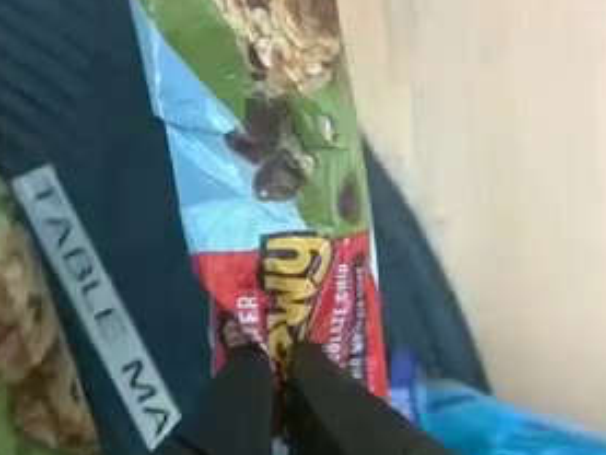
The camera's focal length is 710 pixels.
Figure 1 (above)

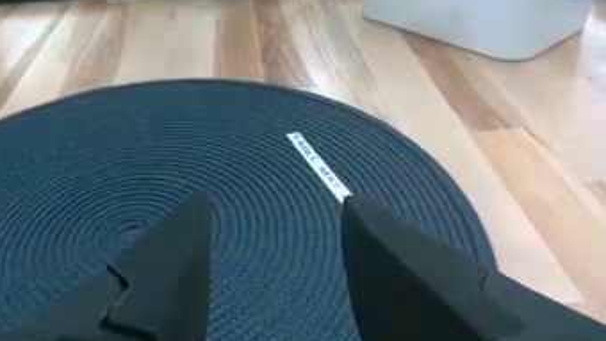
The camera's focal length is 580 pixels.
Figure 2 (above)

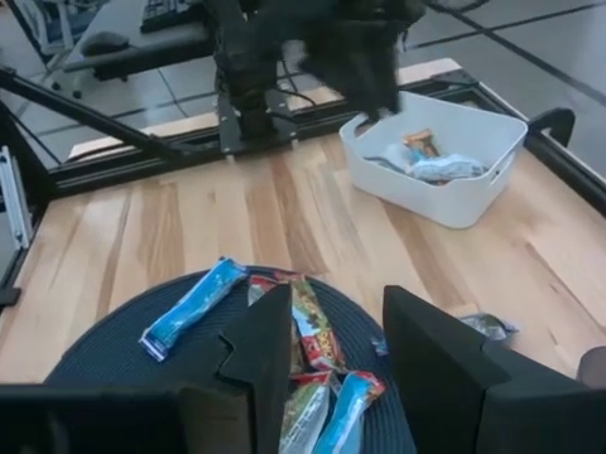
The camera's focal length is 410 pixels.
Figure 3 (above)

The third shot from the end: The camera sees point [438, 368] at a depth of 15.3 cm.
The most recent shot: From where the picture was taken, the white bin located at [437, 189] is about 46.0 cm away.
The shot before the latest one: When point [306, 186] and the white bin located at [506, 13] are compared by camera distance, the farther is the white bin located at [506, 13].
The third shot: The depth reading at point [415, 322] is 8.2 cm.
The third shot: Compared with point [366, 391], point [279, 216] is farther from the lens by 22.1 cm.
